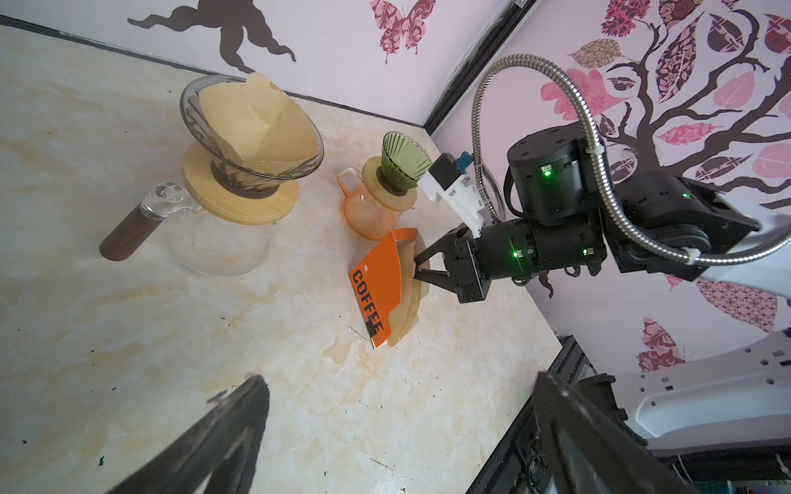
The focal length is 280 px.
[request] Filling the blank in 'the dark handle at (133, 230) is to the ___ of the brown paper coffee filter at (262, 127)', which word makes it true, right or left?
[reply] left
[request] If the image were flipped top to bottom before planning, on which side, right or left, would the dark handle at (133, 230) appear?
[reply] left
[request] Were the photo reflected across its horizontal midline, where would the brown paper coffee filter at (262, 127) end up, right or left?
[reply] left
